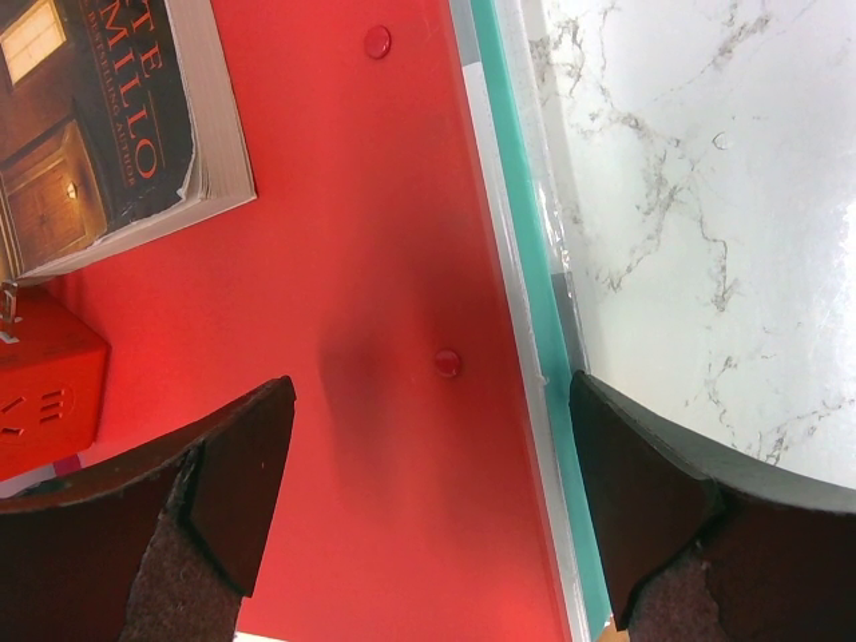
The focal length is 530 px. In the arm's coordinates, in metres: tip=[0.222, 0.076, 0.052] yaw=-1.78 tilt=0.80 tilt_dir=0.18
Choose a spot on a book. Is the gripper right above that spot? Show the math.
Book: pixel (123, 150)
Where the gripper would land: (429, 388)
Offset right in the image: about -0.104 m
Offset up in the image: about 0.072 m
Image right, in the arm's axes = (cos(yaw), sin(yaw)) = (cos(-1.78), sin(-1.78)) = (-0.208, -0.978)
Image up, in the arm's axes = (-sin(yaw), cos(yaw)) = (0.978, -0.208)
Move = offset right * image right + offset up * image up = -0.104 * (-0.208, -0.978) + 0.072 * (0.978, -0.208) = (0.092, 0.087) m
Goal = tip + move = (0.222, 0.076) + (0.092, 0.087) = (0.314, 0.163) m
Length of the move = sqrt(0.092^2 + 0.087^2) = 0.127 m
Lined up (within 0.02 m)? 0.127 >= 0.02, so no
